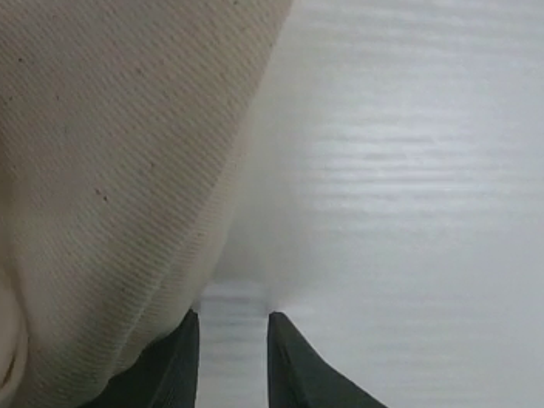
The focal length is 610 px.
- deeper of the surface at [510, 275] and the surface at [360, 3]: the surface at [510, 275]
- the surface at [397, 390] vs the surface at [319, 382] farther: the surface at [397, 390]
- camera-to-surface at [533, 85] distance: 5.3 inches
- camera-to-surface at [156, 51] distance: 4.2 inches
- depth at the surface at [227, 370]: 6.1 inches
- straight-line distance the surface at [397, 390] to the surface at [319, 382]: 2.8 inches
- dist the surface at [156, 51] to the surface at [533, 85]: 3.2 inches
